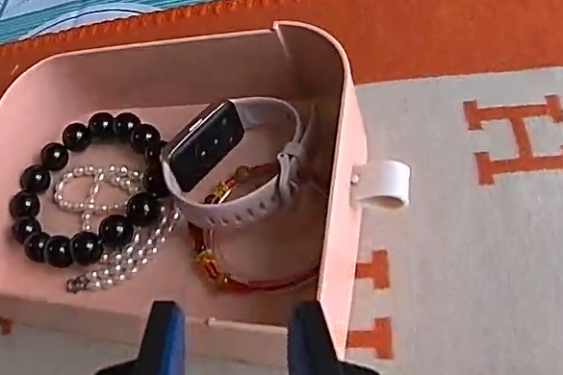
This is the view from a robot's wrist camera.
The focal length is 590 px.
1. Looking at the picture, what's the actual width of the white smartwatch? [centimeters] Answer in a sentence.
A gripper closing on the white smartwatch needs an opening of about 6.1 cm.
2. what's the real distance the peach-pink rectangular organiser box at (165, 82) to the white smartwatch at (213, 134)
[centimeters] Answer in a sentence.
The segment joining the peach-pink rectangular organiser box at (165, 82) and the white smartwatch at (213, 134) has a length of 4.7 cm.
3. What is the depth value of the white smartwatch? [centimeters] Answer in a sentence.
Relative to the camera, the white smartwatch sits at a depth of 25.7 cm.
